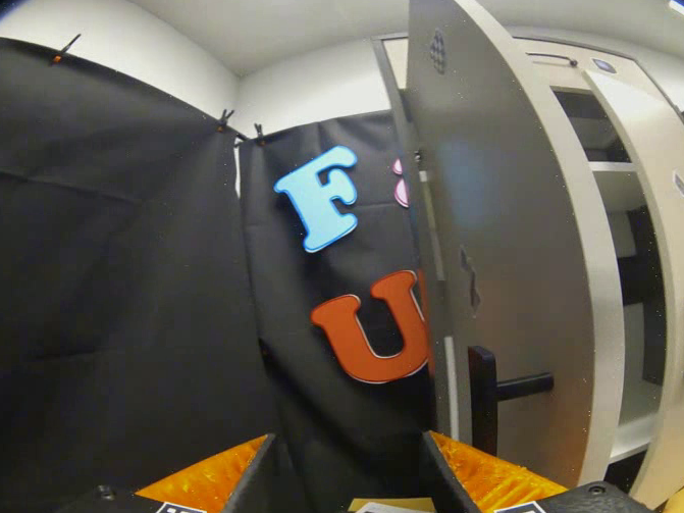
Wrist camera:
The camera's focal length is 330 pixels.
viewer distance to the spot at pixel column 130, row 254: 0.577 m.
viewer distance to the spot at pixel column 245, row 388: 0.817 m.
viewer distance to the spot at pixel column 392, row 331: 0.911 m.
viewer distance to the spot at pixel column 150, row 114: 0.617 m.
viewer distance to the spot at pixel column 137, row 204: 0.600 m.
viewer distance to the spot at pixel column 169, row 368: 0.605 m.
